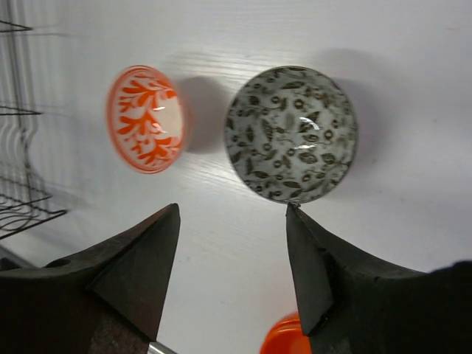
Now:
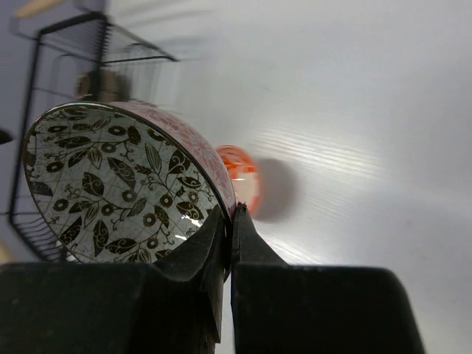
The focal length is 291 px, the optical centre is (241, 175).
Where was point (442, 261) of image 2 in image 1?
[389, 159]
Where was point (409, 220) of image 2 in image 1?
hidden
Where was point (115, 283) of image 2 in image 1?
on the gripper
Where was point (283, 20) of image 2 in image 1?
out of view
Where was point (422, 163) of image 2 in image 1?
[364, 53]
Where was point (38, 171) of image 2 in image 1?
moved
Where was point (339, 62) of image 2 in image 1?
out of view
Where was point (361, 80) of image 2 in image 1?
out of view
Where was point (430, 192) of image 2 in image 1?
[374, 86]
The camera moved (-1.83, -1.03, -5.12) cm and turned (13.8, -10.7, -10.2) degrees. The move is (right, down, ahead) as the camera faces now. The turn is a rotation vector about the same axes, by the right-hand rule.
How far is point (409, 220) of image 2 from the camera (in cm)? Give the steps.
Match in image 1: hidden, so can't triangulate
Estimated depth ≈ 30.3 cm
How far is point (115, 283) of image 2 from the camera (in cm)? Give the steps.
Match in image 1: it moves with the camera, so can't triangulate
Estimated depth ≈ 3.3 cm
